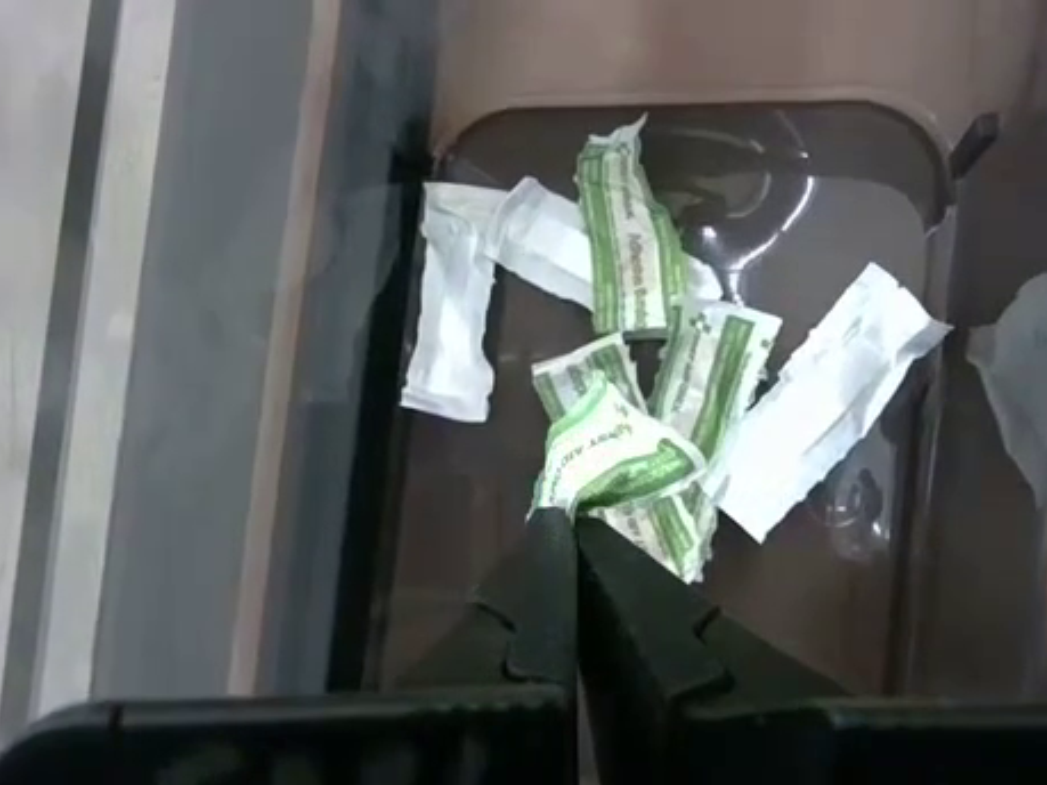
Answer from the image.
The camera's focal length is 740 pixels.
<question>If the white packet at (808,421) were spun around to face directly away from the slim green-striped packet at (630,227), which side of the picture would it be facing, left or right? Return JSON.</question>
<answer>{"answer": "right"}</answer>
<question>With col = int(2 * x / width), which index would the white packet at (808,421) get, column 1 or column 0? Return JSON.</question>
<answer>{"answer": "column 1"}</answer>
